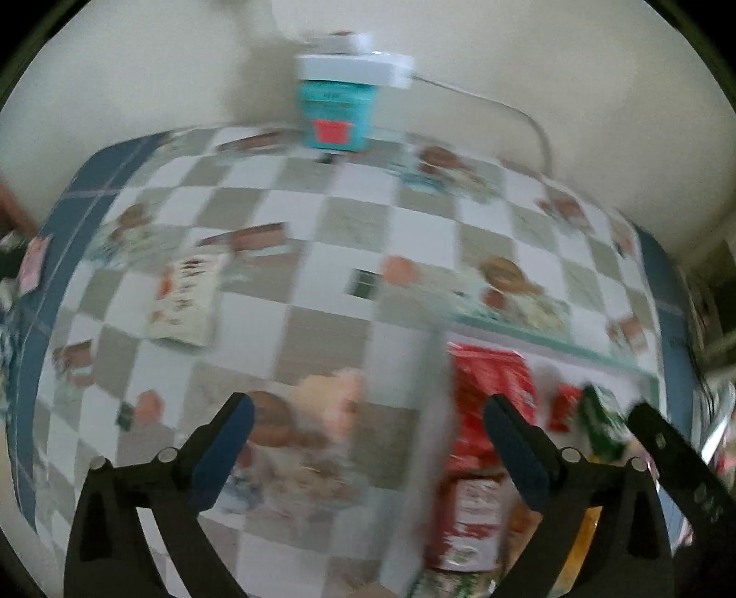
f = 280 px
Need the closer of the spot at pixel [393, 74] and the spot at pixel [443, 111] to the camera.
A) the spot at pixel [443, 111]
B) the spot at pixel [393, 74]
B
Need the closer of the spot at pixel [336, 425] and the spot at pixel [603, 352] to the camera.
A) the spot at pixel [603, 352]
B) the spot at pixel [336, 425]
B
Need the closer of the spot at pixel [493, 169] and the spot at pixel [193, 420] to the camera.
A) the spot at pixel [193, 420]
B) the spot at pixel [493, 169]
A
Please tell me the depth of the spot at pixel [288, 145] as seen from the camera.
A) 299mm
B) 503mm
A
